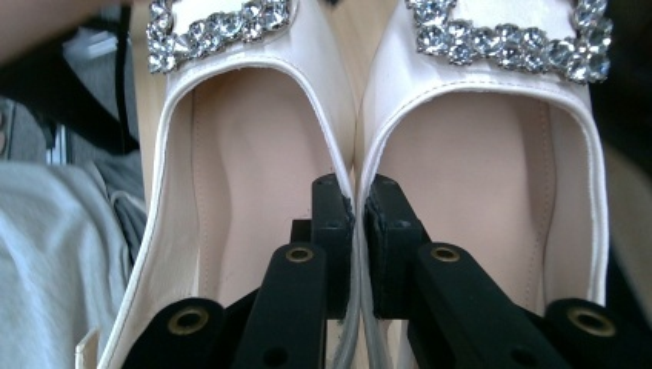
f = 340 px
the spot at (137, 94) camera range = 14.9 inches
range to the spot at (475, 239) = 5.5 inches
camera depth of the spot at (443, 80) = 3.7 inches
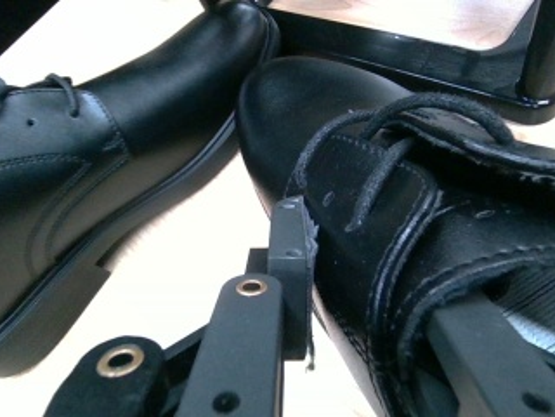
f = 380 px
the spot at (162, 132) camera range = 8.3 inches
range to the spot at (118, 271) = 9.5 inches
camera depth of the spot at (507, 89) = 7.1 inches
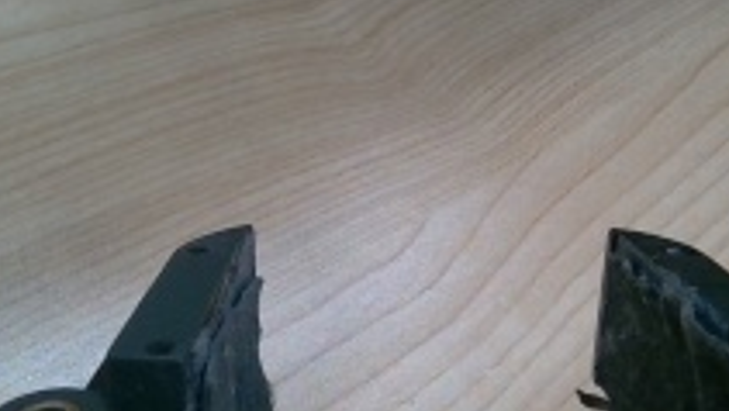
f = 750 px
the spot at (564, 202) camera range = 7.4 inches
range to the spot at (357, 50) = 7.6 inches
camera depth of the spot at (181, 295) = 3.4 inches
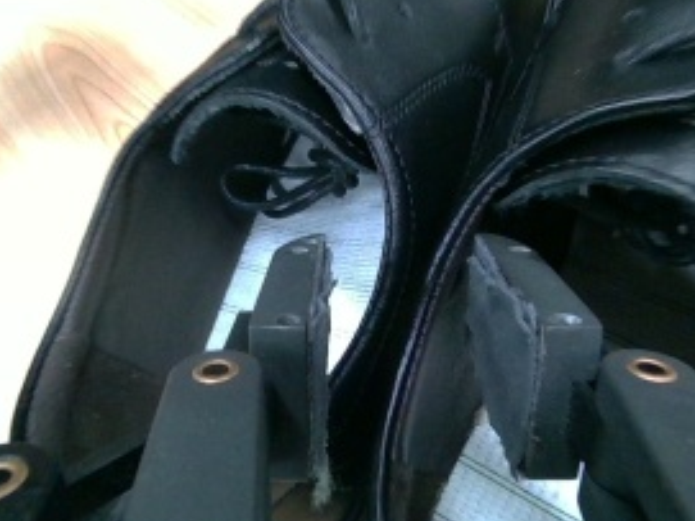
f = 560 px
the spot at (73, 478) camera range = 2.5 inches
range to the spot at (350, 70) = 3.7 inches
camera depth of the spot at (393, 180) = 3.8 inches
